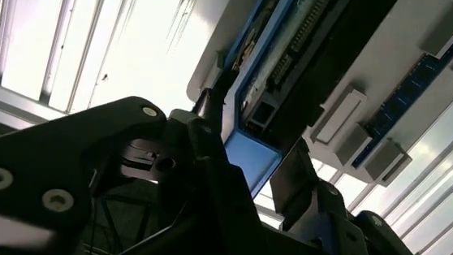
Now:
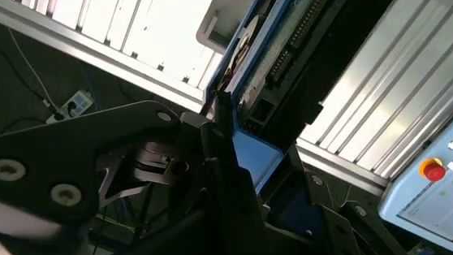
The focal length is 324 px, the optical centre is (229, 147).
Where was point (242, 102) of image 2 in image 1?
moved
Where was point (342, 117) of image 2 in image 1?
[409, 198]
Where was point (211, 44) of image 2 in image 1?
hidden
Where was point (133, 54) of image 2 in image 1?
hidden
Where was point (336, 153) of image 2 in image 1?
hidden
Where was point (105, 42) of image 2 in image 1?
[43, 98]
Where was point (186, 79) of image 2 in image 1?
hidden
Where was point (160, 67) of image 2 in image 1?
hidden
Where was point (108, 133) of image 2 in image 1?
on the gripper
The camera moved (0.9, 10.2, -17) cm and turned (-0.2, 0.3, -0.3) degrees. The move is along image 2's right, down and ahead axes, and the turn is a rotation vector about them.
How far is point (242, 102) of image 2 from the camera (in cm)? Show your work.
Same point in image 1: it moved, so can't triangulate
Depth by eye ~ 13.3 cm
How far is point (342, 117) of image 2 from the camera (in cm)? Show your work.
Same point in image 1: (409, 198)
Lens distortion: small
Corrected for the turn = (409, 198) rotated by (0.2, -0.3, 0.3) degrees = (406, 198)
Shift in y = 198 - 117 = 81 px
Pixels from centre = 198 - 147 = 51 px
Depth = (focal length * move down - pixels from centre * move ahead) / shift = (324 * 10.2 - 51 * (-17)) / 81 = (3304.8 - (-867)) / 81 = 4171.8 / 81 = 51.5 cm
